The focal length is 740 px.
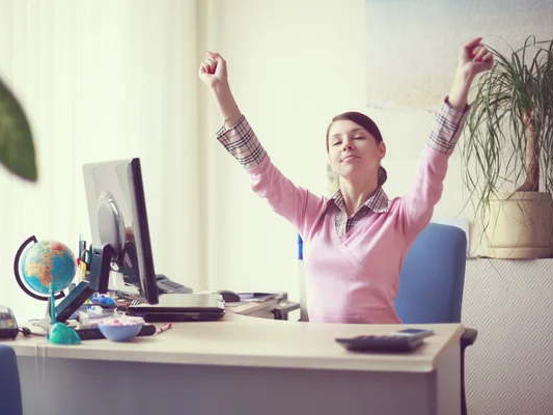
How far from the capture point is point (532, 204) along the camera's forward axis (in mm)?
2926

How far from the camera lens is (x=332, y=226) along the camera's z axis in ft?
6.63

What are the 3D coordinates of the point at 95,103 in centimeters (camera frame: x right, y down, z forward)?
(-71, -41, 290)

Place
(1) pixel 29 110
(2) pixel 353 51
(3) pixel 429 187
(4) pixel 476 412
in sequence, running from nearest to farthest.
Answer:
(3) pixel 429 187 → (1) pixel 29 110 → (4) pixel 476 412 → (2) pixel 353 51

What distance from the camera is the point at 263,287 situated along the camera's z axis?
3.66m

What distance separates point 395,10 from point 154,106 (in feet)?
3.91

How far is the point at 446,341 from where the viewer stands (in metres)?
1.41

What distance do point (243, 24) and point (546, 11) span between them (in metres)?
1.42

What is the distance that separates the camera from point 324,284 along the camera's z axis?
1.95 m

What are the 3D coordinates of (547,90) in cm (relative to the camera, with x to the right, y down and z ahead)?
(106, -46, 291)

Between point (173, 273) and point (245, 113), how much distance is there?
0.87 meters

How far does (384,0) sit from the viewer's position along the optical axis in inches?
134

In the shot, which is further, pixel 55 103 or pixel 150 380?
pixel 55 103

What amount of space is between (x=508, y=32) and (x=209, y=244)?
1.75m

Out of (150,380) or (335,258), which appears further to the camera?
(335,258)

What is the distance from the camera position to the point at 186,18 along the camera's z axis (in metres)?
3.63

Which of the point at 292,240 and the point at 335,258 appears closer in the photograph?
the point at 335,258

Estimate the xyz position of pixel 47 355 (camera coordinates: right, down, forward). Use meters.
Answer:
(-0.46, 0.30, 1.47)

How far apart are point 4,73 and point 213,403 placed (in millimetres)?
1452

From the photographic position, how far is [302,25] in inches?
142

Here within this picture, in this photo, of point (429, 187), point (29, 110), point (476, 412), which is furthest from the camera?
point (476, 412)

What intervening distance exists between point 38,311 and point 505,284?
178 cm

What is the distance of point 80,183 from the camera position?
2.71 m
